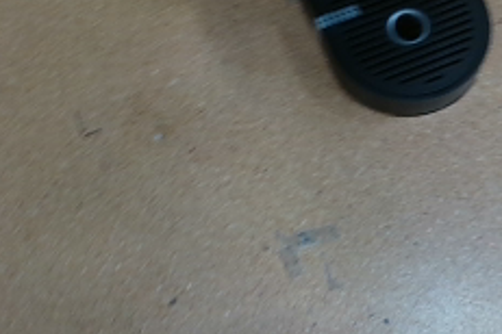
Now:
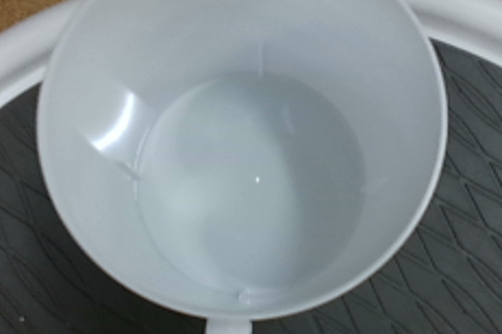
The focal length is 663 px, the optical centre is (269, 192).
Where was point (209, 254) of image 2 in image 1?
out of view
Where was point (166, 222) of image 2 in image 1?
out of view
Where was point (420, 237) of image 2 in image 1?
out of view
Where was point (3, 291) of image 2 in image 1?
out of view
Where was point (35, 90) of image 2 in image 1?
out of view
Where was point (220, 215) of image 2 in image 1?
out of view
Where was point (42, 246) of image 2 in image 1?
out of view
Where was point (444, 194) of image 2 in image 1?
out of view
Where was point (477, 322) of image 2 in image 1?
out of view
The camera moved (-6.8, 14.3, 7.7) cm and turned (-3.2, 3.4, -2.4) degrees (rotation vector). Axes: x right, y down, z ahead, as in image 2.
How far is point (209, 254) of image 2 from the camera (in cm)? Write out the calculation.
Match in image 1: out of view, so can't triangulate
Estimated depth ≈ 18.3 cm
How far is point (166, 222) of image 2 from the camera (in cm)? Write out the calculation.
Match in image 1: out of view, so can't triangulate
Estimated depth ≈ 18.4 cm
